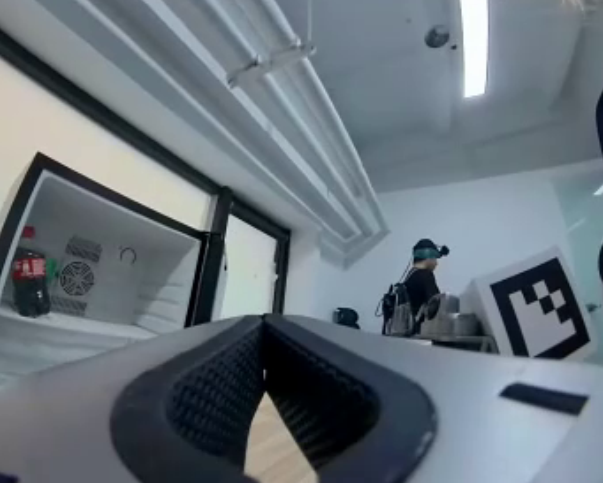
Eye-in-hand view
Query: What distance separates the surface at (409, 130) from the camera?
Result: Close to 322.7 centimeters.
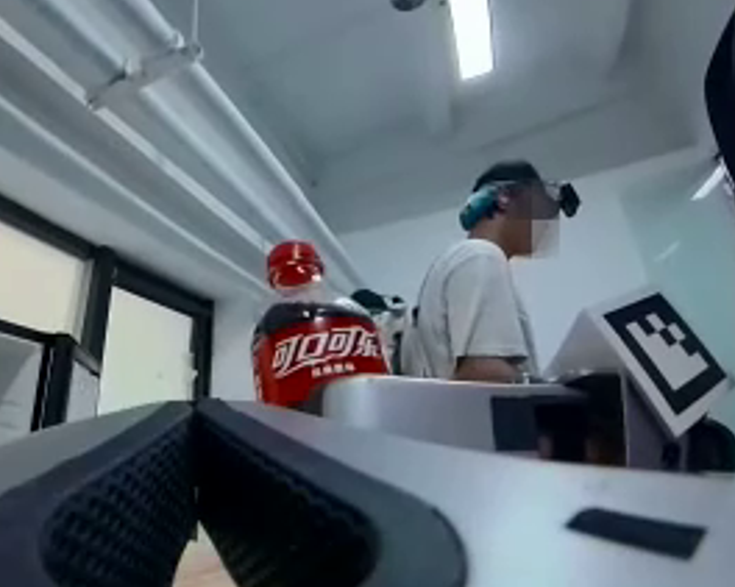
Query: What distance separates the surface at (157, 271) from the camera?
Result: Close to 190.0 centimeters.
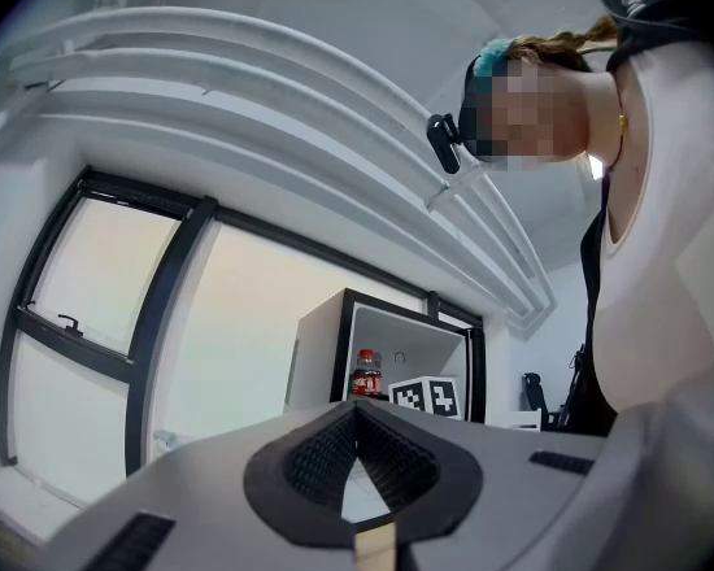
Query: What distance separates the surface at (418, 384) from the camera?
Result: Close to 24.7 centimeters.
